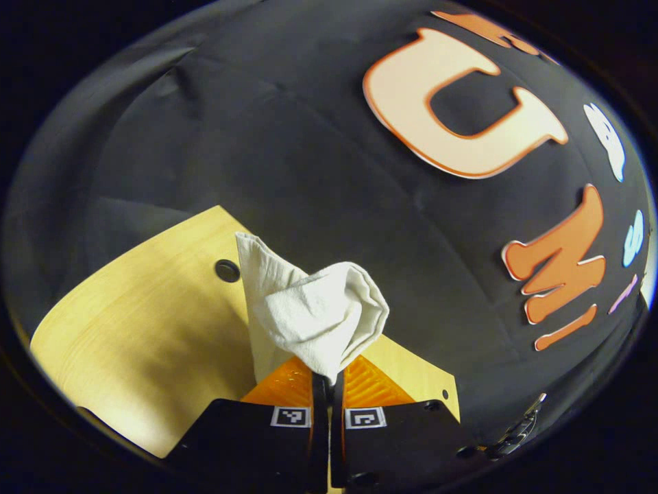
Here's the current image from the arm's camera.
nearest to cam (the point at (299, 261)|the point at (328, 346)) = point at (328, 346)
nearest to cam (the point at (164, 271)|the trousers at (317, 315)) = trousers at (317, 315)
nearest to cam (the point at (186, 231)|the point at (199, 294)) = point at (199, 294)
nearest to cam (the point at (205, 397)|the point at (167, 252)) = point at (205, 397)
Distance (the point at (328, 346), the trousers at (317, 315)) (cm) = 1.9
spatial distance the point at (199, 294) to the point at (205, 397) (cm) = 20.2
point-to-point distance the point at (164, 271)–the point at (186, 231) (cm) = 12.8
